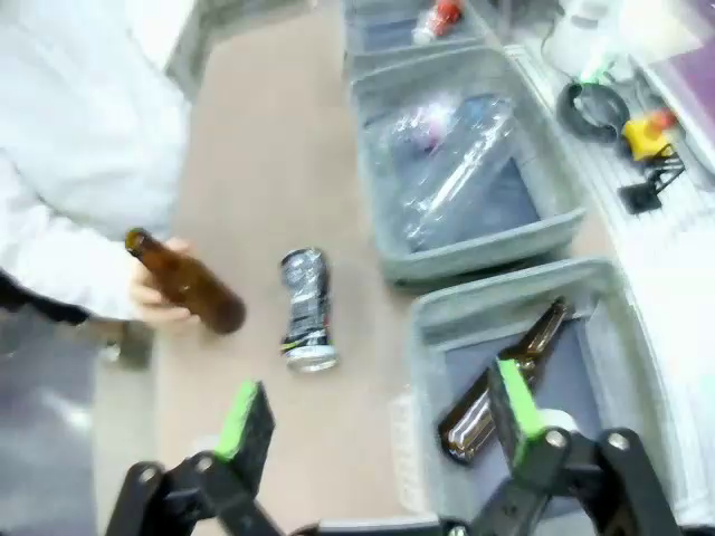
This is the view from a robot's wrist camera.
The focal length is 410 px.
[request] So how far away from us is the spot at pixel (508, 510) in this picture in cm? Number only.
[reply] 7.0
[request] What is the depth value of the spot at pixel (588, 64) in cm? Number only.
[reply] 67.1
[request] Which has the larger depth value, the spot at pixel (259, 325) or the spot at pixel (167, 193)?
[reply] spot at pixel (167, 193)
